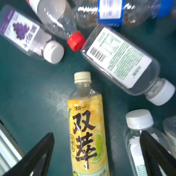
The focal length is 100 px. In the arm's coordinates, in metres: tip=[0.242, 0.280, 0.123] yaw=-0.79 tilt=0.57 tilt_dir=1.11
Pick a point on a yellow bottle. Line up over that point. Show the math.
Yellow bottle: pixel (87, 106)
Where the gripper would land: (101, 116)
Error right in the image ≈ -0.020 m
Error up in the image ≈ 0.017 m
Image right, in the arm's axes = (cos(yaw), sin(yaw)) = (cos(-0.79), sin(-0.79)) = (0.704, -0.710)
Image up, in the arm's axes = (-sin(yaw), cos(yaw)) = (0.710, 0.704)
Move = error right · image right + error up · image up = -0.020 · (0.704, -0.710) + 0.017 · (0.710, 0.704) = (-0.002, 0.026) m
Target = tip + move = (0.242, 0.280) + (-0.002, 0.026) = (0.240, 0.306) m
Length of the move = √((-0.002)² + 0.026²) = 0.026 m
Already lined up (within 0.02 m)? 0.026 ≥ 0.02, so no
